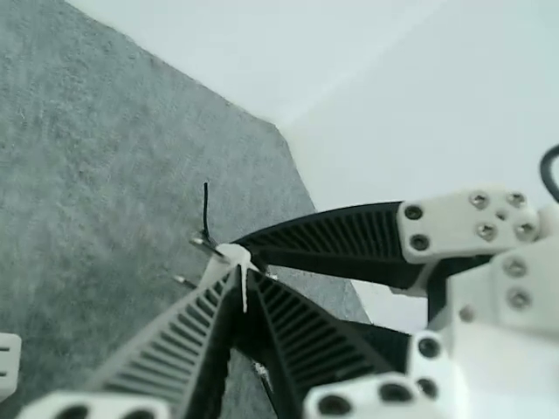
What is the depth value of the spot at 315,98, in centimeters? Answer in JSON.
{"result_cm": 73.2}

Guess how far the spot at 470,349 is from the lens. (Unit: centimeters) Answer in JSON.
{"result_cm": 10.2}

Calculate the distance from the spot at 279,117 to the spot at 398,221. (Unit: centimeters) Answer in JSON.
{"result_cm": 64.3}

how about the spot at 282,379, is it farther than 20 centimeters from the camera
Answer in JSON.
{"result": false}

